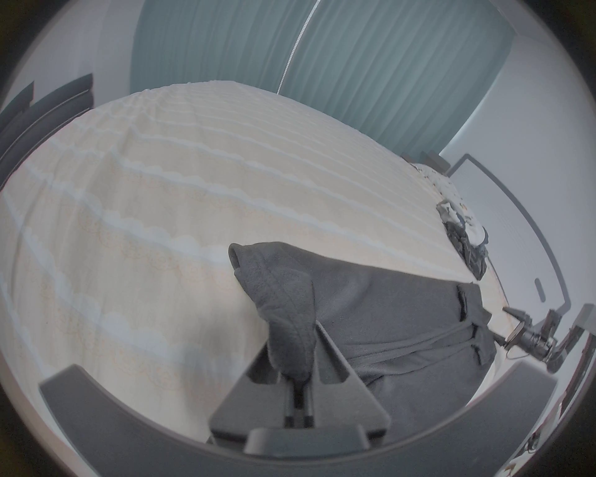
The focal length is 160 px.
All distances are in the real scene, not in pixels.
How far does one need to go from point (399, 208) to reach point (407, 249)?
0.143 metres

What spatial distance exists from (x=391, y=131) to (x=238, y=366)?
1.810 metres

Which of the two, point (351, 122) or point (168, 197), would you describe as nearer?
point (168, 197)

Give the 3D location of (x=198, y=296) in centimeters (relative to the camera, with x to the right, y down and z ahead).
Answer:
(-6.8, 4.0, 9.7)

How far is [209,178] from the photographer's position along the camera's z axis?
166 mm

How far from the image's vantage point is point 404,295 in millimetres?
179

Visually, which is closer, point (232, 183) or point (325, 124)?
point (232, 183)

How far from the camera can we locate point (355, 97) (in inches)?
40.25

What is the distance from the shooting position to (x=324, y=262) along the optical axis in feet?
0.498

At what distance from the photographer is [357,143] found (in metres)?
0.617

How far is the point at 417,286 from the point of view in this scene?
196 millimetres

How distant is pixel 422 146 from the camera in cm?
126.7

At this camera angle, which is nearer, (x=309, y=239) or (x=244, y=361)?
(x=244, y=361)

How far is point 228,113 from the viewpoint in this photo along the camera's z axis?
310 millimetres

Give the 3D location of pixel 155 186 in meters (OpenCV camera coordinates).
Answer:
(-0.148, -0.055, 0.130)

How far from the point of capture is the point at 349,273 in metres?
0.159

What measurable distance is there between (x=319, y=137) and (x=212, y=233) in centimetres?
44.1

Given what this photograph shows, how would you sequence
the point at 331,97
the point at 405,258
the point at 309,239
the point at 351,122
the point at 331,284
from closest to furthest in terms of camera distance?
the point at 331,284, the point at 309,239, the point at 405,258, the point at 331,97, the point at 351,122

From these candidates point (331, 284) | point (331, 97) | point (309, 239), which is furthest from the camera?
point (331, 97)

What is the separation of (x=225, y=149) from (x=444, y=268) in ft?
1.608

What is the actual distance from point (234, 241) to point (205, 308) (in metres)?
0.061

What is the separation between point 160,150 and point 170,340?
230mm

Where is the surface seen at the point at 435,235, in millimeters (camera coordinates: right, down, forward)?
(390, -8, 368)
